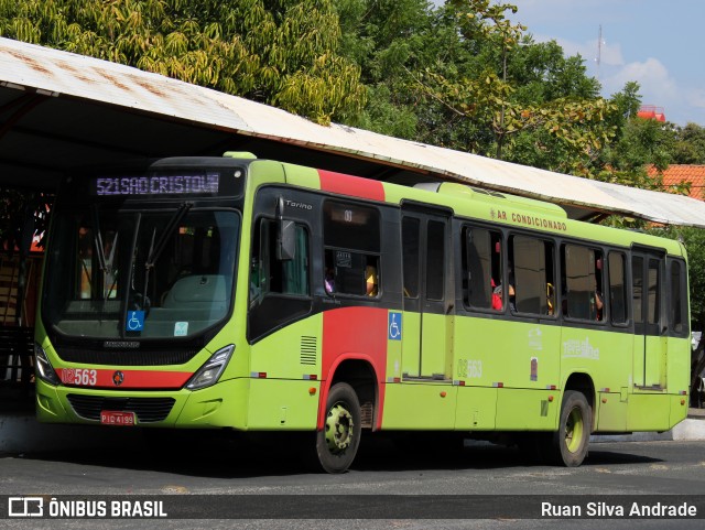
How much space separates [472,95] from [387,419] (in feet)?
67.9

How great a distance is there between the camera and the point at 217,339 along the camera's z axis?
12.2m

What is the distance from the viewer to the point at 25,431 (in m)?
14.4

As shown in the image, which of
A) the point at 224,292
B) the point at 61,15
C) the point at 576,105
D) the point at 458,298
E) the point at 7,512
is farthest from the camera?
the point at 576,105

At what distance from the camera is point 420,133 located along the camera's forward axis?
42.0 m

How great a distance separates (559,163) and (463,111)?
17.4ft

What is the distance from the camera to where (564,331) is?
17.2 meters

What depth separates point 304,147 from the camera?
16.0 m

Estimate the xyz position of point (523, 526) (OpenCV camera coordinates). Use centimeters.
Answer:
(123, 188, 979)

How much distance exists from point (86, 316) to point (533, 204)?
22.3 feet

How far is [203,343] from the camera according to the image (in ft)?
40.2

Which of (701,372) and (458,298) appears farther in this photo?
(701,372)

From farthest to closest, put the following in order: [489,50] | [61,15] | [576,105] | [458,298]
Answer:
[489,50] → [576,105] → [61,15] → [458,298]

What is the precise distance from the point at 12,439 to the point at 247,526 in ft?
19.7

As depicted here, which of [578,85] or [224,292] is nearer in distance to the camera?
[224,292]

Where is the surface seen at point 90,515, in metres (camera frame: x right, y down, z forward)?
(-1.76, 1.68, 9.16)

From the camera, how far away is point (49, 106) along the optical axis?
48.7 feet

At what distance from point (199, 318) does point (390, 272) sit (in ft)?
8.63

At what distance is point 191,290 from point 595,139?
2319 centimetres

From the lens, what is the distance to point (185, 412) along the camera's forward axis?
483 inches

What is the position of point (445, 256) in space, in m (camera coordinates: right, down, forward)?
(1.04, -0.10, 15.25)

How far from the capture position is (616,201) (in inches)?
945

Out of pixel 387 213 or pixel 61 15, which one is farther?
pixel 61 15
